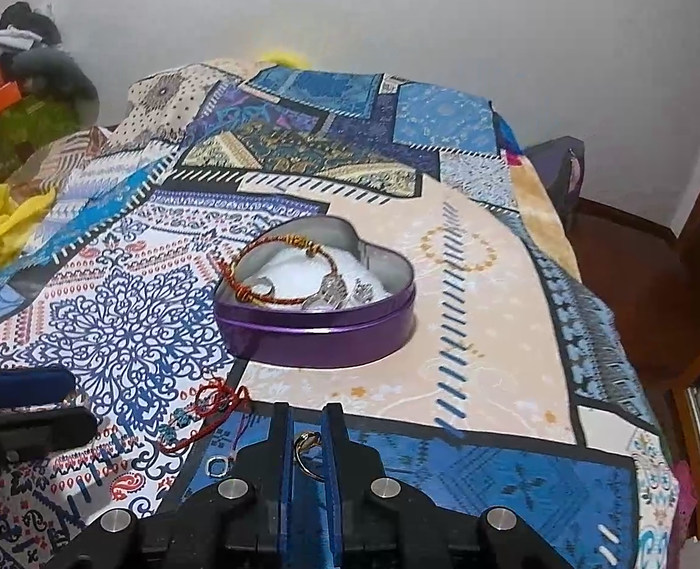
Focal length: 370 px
The point at (x=211, y=330) appears at a camera distance of 7.8 inches.
The picture puts the point at (x=383, y=526) at a depth of 2.6 inches.
As the crow flies, the point at (x=185, y=395) to the point at (x=396, y=413) is 3.9 inches.
